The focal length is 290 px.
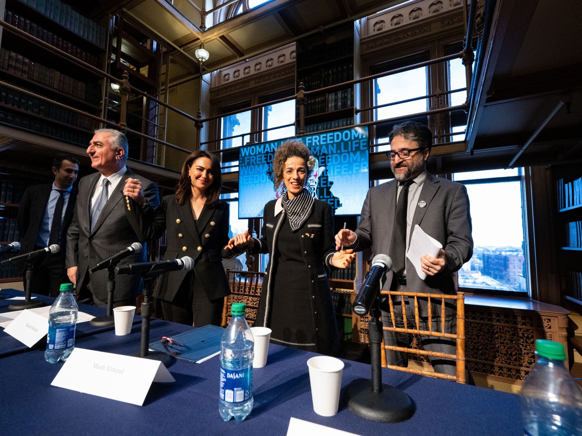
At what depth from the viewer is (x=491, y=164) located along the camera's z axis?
3.04 meters

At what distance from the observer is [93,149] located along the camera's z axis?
1.60 m

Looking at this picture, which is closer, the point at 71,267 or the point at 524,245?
the point at 71,267

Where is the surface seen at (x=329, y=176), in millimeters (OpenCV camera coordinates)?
(451, -493, 3498)

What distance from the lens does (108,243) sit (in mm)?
1573

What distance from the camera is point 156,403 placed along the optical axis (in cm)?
58

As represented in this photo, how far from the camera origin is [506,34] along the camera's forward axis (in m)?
1.27

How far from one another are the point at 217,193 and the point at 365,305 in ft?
4.29

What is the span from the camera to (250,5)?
494 cm

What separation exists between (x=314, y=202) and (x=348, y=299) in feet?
6.16

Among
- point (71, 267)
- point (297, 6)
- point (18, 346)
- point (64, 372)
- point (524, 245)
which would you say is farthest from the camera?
point (297, 6)

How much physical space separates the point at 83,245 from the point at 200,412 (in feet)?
4.82

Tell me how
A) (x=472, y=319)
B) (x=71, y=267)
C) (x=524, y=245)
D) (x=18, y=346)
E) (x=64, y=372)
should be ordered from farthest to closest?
1. (x=524, y=245)
2. (x=472, y=319)
3. (x=71, y=267)
4. (x=18, y=346)
5. (x=64, y=372)

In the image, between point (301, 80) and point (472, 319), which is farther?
point (301, 80)

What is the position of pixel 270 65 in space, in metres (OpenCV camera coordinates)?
(-0.36, -2.73, 5.25)

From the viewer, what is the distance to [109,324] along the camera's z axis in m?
1.09

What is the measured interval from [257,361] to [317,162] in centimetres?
301

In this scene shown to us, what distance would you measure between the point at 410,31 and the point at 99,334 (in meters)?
5.02

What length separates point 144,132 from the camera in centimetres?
512

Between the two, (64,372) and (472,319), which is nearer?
(64,372)

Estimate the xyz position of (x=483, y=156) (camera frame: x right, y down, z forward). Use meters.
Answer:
(1.92, -0.61, 2.97)

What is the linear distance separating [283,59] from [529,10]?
455 centimetres

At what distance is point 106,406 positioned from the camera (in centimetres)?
57
